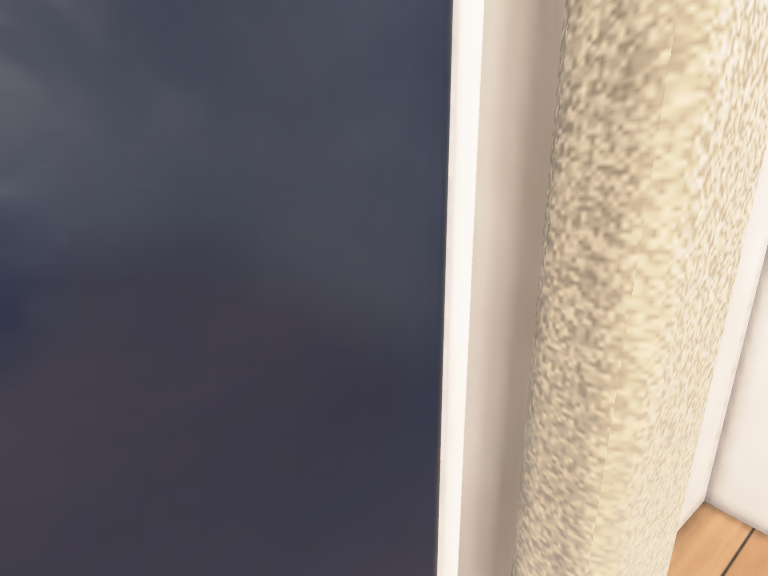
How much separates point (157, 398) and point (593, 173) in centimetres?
26.8

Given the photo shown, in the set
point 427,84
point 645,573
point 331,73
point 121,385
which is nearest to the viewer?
point 121,385

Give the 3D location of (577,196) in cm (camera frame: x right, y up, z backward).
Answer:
(12.4, 5.9, -24.1)

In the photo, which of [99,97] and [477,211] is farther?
[477,211]

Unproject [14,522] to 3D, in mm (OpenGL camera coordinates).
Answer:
(-151, -96, -153)

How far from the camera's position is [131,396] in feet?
0.547

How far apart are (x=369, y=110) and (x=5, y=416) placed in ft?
0.679

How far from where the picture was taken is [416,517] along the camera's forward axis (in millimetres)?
292

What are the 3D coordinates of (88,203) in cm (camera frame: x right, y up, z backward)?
(-11.4, 3.3, -14.5)

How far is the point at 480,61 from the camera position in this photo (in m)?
0.247

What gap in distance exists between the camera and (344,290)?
21.5 cm

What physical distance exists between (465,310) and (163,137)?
0.716ft

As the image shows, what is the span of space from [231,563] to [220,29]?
10.60 inches

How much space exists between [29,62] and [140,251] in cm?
7.1

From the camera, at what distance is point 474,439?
429mm

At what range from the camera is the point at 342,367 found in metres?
0.225

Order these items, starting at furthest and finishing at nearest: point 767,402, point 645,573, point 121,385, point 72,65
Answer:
point 767,402, point 645,573, point 121,385, point 72,65

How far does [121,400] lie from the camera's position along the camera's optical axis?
0.165 m

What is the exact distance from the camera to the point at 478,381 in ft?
1.349

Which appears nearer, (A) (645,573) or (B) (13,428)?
(B) (13,428)

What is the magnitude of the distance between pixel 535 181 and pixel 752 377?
1.047 metres

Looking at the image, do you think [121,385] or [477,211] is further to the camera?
[477,211]

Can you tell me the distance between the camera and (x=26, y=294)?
0.461 ft
